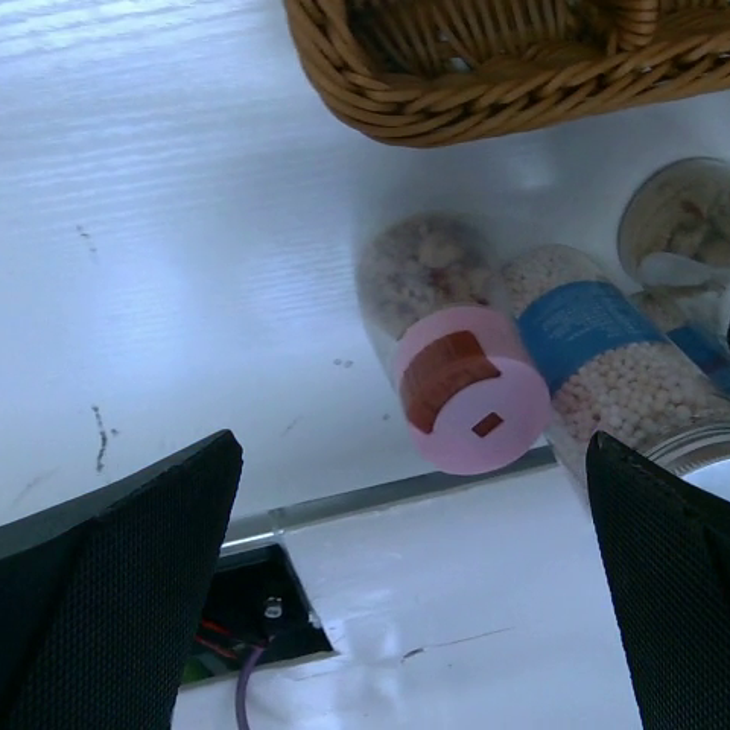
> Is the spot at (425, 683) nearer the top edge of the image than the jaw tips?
no
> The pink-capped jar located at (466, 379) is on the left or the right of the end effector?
right
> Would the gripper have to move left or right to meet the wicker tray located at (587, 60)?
right
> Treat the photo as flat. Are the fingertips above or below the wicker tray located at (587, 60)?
below
